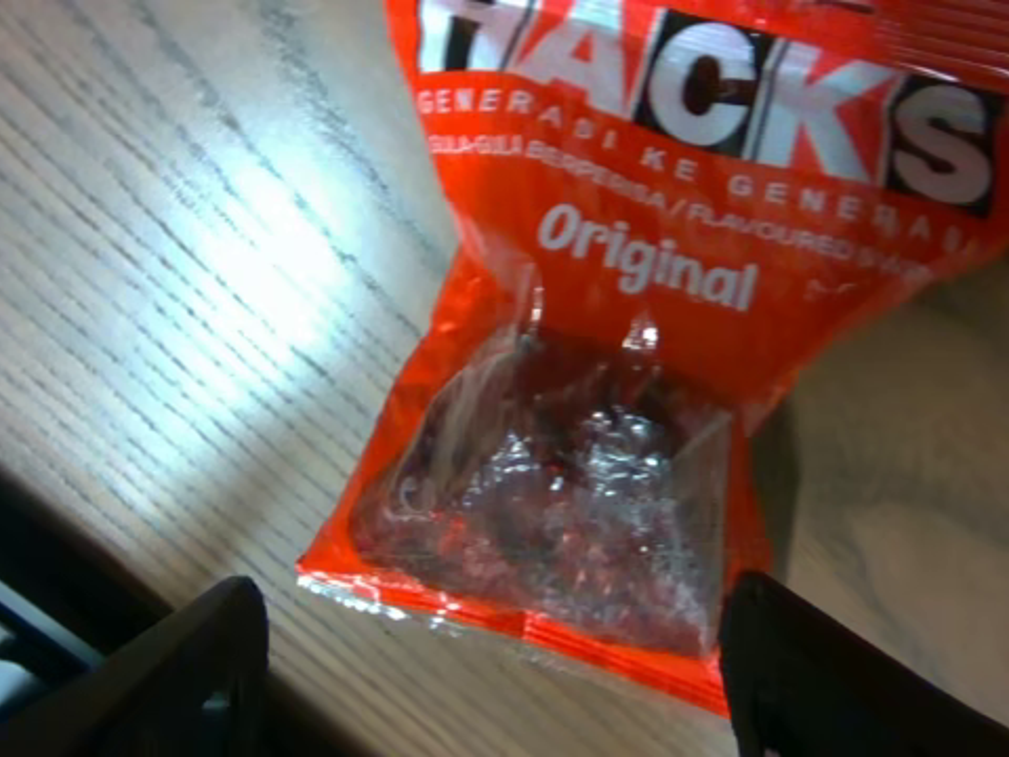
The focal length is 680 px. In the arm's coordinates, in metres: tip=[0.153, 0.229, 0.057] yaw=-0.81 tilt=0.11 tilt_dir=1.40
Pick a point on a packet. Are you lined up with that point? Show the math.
Packet: pixel (732, 165)
Where the gripper would land: (500, 513)
Gap right in the image ~ 0.033 m
Gap up in the image ~ 0.061 m
Image right, in the arm's axes = (cos(yaw), sin(yaw)) = (cos(-0.81), sin(-0.81)) = (0.689, -0.724)
Image up, in the arm's axes = (-sin(yaw), cos(yaw)) = (0.724, 0.689)
Move = gap right * image right + gap up * image up = 0.033 * (0.689, -0.724) + 0.061 * (0.724, 0.689) = (0.067, 0.018) m
Goal = tip + move = (0.153, 0.229) + (0.067, 0.018) = (0.220, 0.247) m
Length of the move = sqrt(0.067**2 + 0.018**2) = 0.069 m
Lined up (within 0.02 m)? 0.069 >= 0.02, so no
